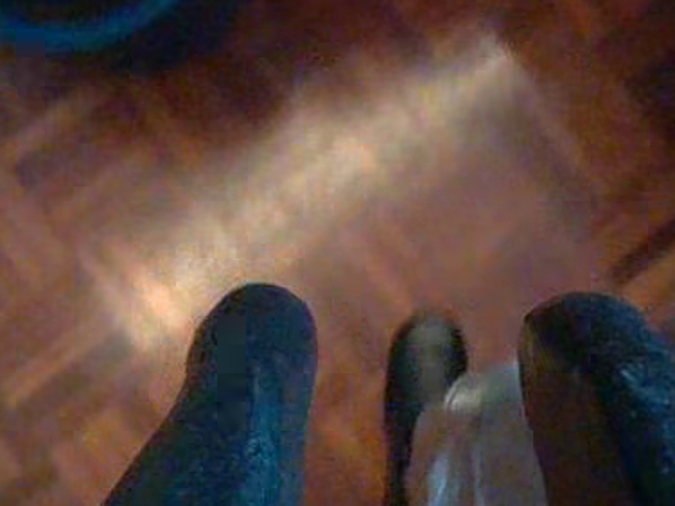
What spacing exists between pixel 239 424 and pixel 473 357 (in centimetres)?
60.4

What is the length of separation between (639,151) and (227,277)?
396 mm

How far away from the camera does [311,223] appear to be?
0.666 metres

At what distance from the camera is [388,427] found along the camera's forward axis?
24.73 inches

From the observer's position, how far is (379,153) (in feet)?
2.202

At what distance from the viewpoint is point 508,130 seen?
0.671 meters

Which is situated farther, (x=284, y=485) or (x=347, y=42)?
(x=347, y=42)

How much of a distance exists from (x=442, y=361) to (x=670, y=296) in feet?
0.737

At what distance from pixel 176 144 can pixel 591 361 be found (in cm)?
63.1

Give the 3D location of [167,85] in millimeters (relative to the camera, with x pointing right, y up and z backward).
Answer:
(-154, 153, -681)

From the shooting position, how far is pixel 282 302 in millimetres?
95

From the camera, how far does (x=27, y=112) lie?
2.240ft

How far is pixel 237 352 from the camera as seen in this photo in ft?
0.263

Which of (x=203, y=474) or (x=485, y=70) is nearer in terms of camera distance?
(x=203, y=474)

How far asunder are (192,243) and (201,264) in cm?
2.1

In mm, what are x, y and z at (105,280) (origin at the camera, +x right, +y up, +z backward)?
(-209, -25, -666)

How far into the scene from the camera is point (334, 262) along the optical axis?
66.3cm

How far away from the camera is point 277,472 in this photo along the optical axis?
0.066 meters

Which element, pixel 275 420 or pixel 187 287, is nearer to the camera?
pixel 275 420

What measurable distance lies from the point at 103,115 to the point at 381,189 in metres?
0.262

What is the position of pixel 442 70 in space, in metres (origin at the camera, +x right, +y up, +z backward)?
(0.097, 0.167, -0.677)
